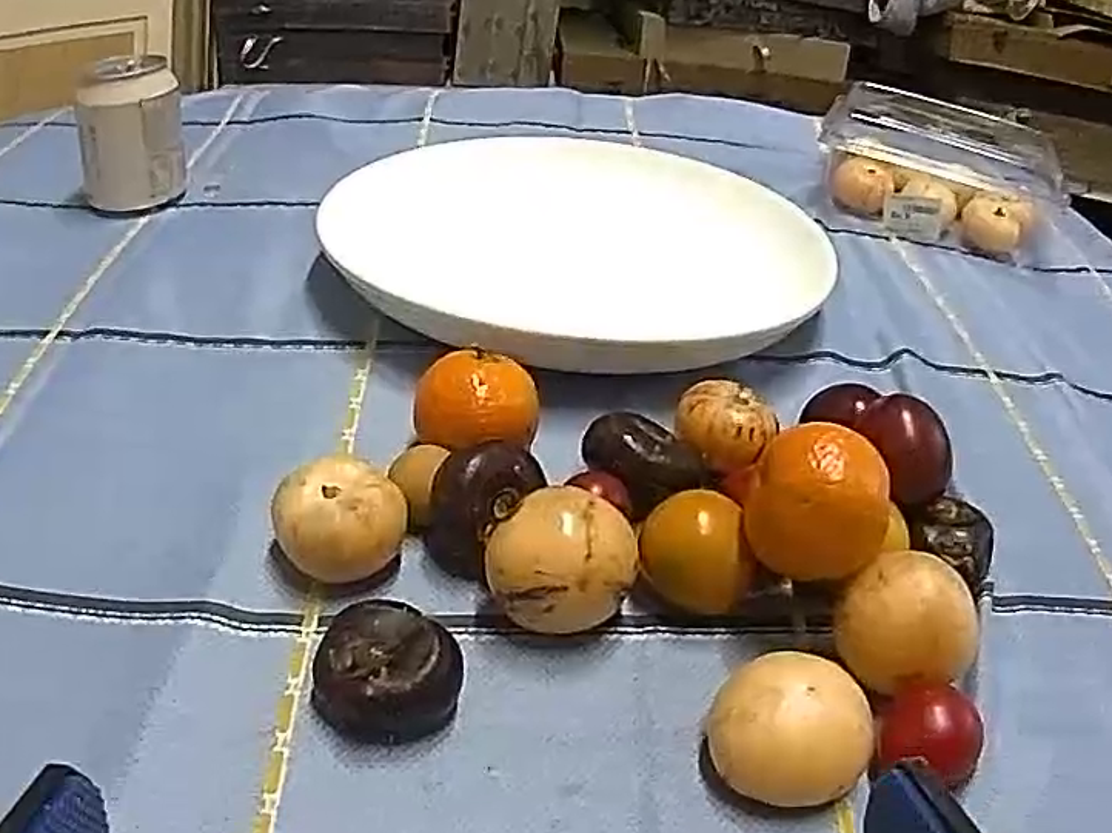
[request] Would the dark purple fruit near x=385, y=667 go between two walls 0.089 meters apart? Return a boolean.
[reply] true
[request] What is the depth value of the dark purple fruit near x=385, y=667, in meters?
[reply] 0.254 meters
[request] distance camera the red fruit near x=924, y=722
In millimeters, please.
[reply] 241 millimeters
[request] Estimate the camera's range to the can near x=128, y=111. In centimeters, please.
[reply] 49.3 centimeters
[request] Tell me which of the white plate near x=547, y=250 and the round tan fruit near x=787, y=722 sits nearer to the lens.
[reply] the round tan fruit
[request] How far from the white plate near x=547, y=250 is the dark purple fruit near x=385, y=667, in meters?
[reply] 0.306 meters
